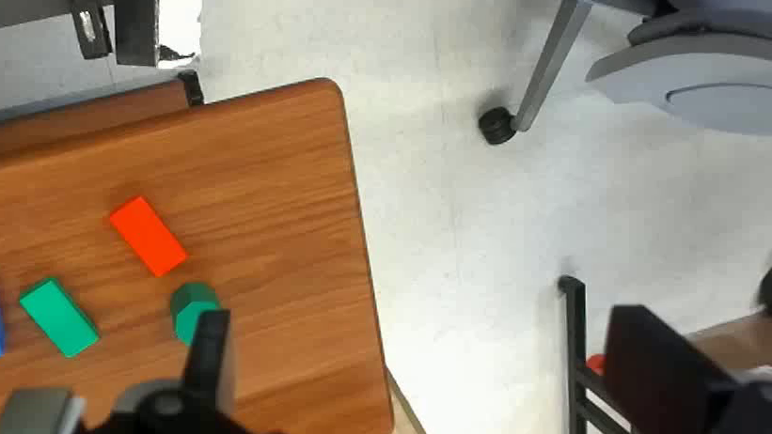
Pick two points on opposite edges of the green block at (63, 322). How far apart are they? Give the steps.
Physical size ≈ 6.1 cm
Endpoints: (33, 286), (85, 348)
Apparent size = sqrt((85 - 33)^2 + (348 - 286)^2) = 81 px
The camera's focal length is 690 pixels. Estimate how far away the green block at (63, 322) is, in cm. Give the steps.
Depth = focal length * physical size / apparent size = 690 * 6.1 / 81 = 52.0 cm
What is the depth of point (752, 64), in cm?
71.9
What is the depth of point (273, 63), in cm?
120.7
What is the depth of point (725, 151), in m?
1.520
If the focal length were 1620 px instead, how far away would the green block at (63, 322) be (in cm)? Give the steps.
Depth = focal length * physical size / apparent size = 1620 * 6.1 / 81 = 122.0 cm
